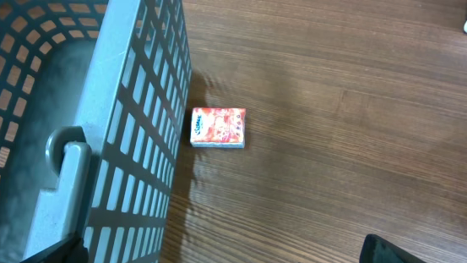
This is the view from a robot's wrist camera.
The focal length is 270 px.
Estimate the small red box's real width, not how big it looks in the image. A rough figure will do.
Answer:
roughly 7 cm
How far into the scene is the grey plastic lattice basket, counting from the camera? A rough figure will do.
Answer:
roughly 40 cm
